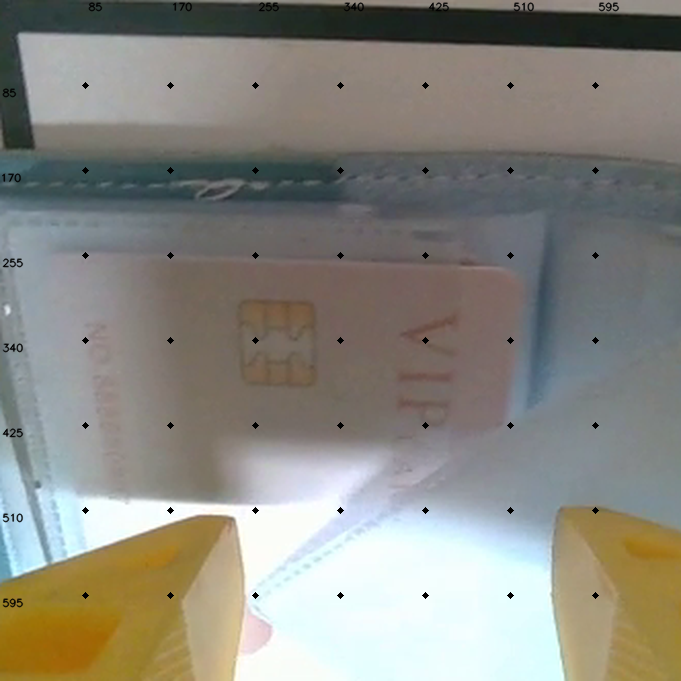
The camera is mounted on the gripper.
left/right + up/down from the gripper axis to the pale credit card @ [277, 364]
1.4cm to the left, 1.8cm up.

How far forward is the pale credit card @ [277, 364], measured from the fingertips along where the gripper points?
1.3cm.

